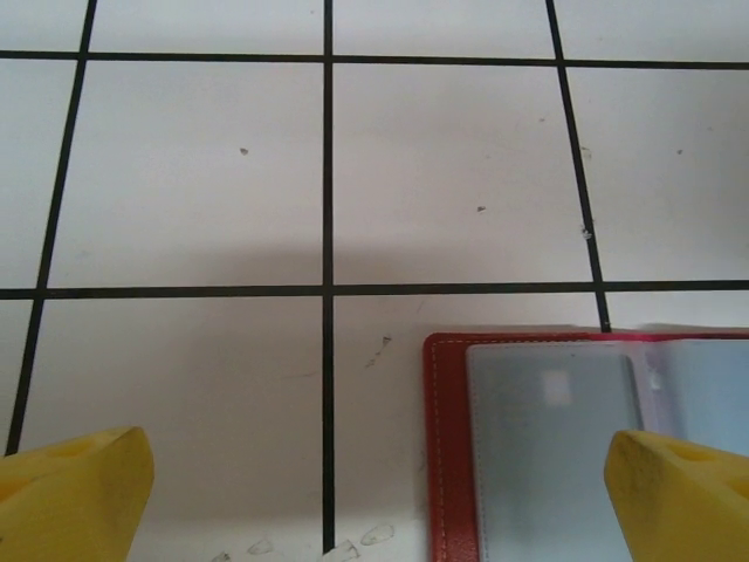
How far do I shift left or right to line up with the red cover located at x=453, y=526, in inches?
0.9 right

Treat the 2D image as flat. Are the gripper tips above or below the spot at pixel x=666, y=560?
above

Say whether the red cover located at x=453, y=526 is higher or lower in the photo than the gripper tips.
lower

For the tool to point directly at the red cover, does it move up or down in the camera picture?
down

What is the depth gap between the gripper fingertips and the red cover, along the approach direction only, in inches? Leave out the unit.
1.0

